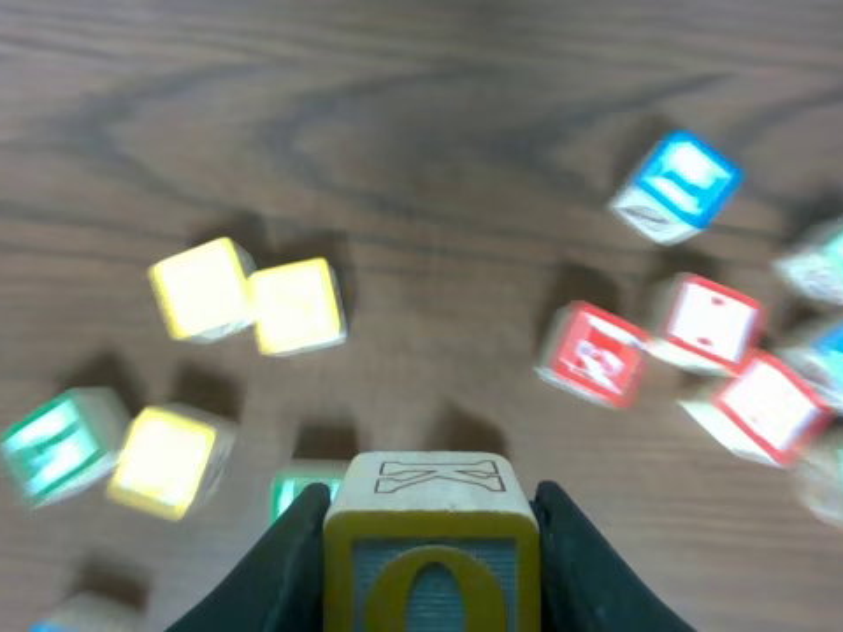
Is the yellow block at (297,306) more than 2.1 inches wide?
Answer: No.
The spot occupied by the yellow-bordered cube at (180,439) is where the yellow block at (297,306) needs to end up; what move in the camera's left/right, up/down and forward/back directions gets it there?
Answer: Left 1.6 inches; down 1.9 inches; back 0.2 inches.
